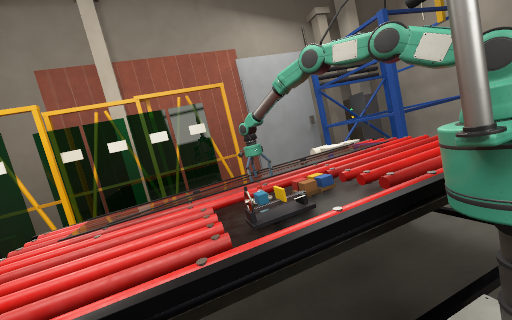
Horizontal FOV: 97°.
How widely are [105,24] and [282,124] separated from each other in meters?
3.505

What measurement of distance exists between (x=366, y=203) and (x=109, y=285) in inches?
36.51

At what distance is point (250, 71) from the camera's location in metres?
4.487

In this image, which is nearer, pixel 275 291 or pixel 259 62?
pixel 275 291

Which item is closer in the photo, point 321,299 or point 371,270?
point 321,299

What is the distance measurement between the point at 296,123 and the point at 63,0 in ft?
14.470

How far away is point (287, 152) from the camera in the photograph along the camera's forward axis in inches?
188.12

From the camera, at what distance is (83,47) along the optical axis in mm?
3661

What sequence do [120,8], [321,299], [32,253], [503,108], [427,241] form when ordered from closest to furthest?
[503,108] → [32,253] → [321,299] → [427,241] → [120,8]

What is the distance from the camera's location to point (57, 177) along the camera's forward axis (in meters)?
2.545

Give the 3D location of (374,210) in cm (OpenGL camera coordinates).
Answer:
(42.4, -18.1, -81.7)

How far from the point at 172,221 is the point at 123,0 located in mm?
4338

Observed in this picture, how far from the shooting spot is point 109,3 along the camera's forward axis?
12.342ft

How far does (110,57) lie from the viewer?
376.4 centimetres

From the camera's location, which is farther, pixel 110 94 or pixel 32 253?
pixel 110 94

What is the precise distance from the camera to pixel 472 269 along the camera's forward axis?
5.327 ft

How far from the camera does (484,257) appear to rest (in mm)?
1708

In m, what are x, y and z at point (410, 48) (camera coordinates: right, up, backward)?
(0.493, 0.355, -0.728)

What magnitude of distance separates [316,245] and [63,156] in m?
3.340

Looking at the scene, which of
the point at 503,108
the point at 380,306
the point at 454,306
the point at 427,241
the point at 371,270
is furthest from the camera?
the point at 427,241

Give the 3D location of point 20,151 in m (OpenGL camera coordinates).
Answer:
(-3.542, 0.128, -3.436)

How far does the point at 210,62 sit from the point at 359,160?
356.4cm

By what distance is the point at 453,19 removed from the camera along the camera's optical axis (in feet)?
1.737
